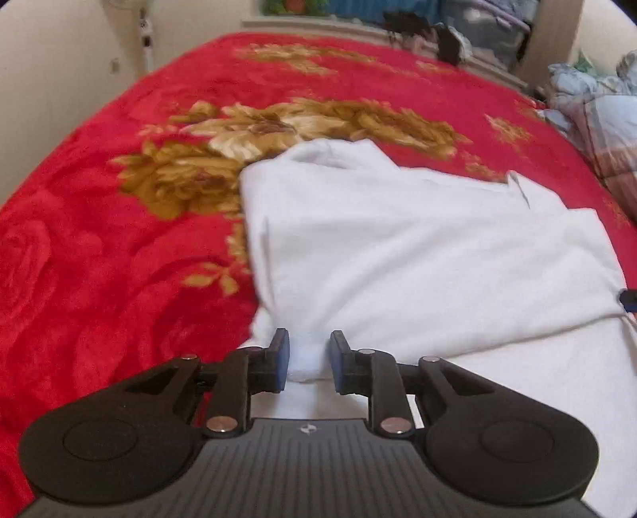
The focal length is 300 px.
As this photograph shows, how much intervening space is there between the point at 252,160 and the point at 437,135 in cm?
31.0

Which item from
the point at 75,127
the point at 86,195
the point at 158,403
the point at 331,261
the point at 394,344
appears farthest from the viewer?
the point at 75,127

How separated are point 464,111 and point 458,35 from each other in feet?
4.912

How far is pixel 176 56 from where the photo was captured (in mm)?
1373

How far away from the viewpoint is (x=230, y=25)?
1.300 meters

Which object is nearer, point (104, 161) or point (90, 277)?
point (90, 277)

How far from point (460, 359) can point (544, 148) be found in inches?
30.14

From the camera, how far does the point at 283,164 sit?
0.238 meters

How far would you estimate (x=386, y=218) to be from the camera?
216 mm

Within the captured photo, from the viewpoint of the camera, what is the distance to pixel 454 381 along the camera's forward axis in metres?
0.080

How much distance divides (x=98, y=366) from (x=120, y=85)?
197.1cm

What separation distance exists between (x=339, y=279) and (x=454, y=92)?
0.830 metres

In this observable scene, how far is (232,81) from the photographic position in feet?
1.581

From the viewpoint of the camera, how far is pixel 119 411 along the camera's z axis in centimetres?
5.6

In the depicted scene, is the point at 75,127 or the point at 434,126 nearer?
the point at 434,126

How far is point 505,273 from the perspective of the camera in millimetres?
210

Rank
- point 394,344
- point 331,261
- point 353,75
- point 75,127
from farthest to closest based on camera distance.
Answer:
1. point 75,127
2. point 353,75
3. point 331,261
4. point 394,344

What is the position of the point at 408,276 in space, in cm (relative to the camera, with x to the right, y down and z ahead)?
(6.6, 0.7, 19.4)

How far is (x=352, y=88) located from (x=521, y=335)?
53.6 centimetres

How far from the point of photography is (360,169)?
25.7 cm

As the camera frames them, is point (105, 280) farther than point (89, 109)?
No

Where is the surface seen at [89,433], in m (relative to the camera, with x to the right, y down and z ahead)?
(-0.050, 0.038, 0.045)

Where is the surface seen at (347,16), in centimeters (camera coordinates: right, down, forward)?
(28.8, -195.2, 170.0)
